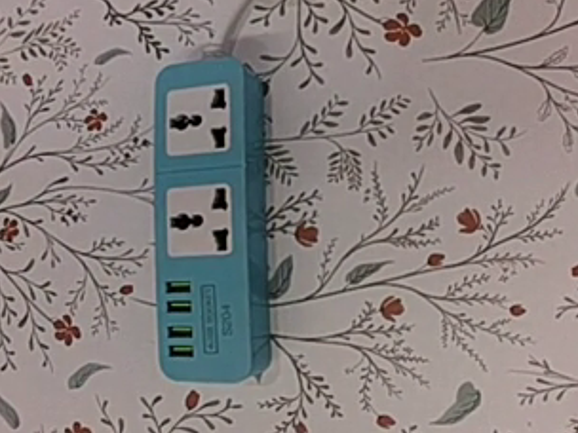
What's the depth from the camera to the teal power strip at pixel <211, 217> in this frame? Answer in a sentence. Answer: The teal power strip at pixel <211, 217> has a depth from the camera of 31.0 cm.
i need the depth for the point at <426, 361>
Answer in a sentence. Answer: The camera's distance to the point at <426, 361> comes out to 30.7 cm.
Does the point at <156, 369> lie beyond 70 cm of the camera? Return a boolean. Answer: false
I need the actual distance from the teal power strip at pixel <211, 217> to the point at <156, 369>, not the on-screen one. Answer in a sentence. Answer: Taking depth into account, the teal power strip at pixel <211, 217> and the point at <156, 369> are 9.6 cm apart.
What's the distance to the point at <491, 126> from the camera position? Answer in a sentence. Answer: The point at <491, 126> sits 30.8 cm from the camera.
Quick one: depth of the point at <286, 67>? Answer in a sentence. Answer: Measured from the camera, the point at <286, 67> is 33.8 cm away.
